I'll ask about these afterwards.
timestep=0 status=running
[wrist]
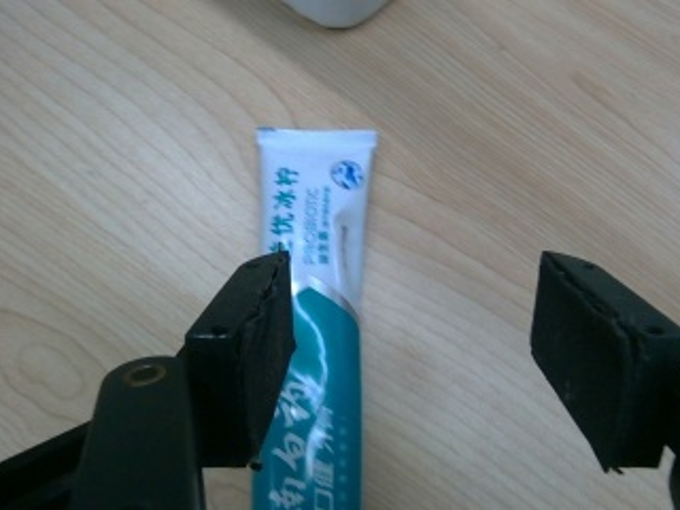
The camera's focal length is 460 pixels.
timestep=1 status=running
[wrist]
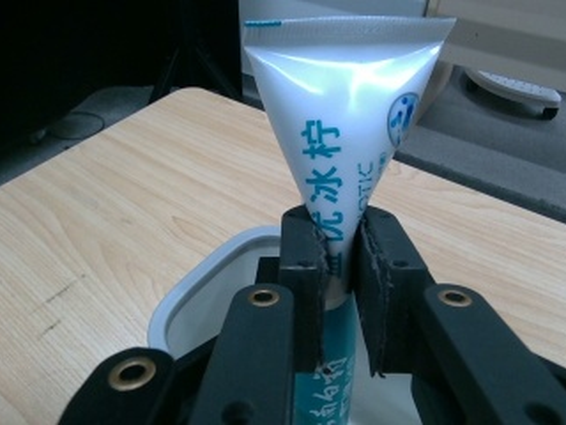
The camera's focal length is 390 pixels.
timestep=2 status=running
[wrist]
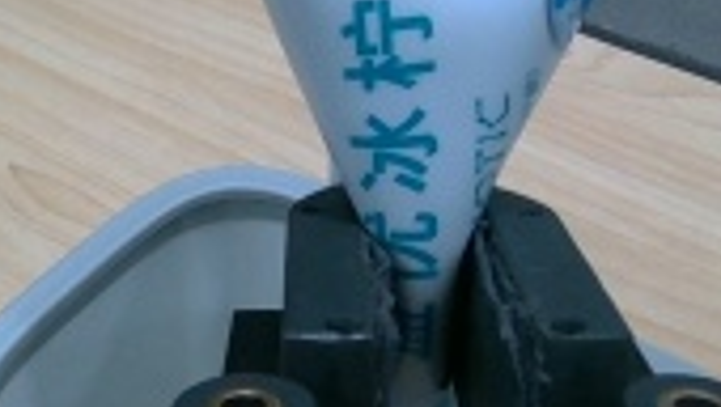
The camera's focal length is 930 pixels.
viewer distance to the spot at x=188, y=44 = 368 mm
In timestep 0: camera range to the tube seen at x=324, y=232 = 159 mm
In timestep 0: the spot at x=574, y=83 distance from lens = 203 mm
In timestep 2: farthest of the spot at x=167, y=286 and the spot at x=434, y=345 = the spot at x=167, y=286
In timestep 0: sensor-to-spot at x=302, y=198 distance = 163 mm
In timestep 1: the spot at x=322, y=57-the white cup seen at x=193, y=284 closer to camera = the spot at x=322, y=57
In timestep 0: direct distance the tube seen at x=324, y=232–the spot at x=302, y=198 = 15 mm
